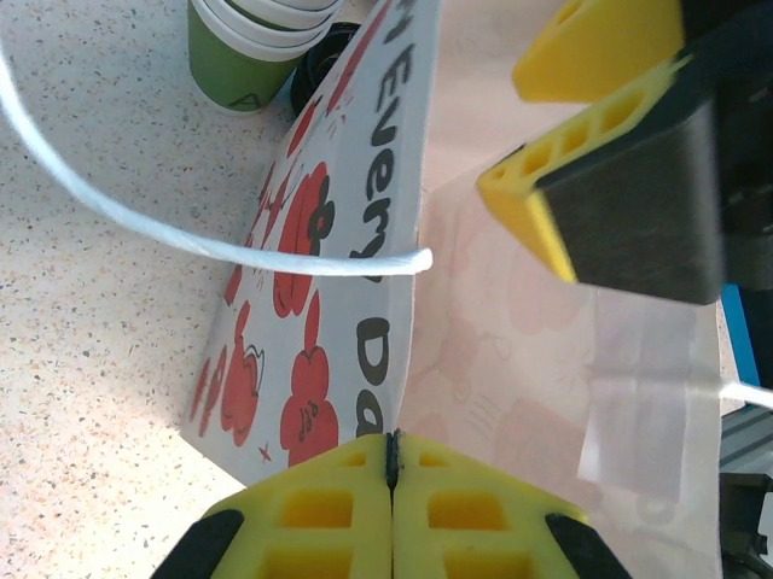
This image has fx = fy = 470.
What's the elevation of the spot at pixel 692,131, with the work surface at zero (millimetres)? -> Approximately 303 mm
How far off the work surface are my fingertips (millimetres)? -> Approximately 262 mm
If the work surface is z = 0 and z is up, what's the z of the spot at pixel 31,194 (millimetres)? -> Approximately 0 mm
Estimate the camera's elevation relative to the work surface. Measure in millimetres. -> Approximately 349 mm
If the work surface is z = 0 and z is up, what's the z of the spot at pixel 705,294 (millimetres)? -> Approximately 282 mm
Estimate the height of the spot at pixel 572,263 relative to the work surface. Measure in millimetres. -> Approximately 260 mm
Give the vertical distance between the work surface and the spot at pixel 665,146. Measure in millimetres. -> Approximately 298 mm
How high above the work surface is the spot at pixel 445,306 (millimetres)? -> Approximately 101 mm
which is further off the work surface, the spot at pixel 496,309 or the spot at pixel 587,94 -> The spot at pixel 587,94
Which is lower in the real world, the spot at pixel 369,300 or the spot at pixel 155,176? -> The spot at pixel 155,176
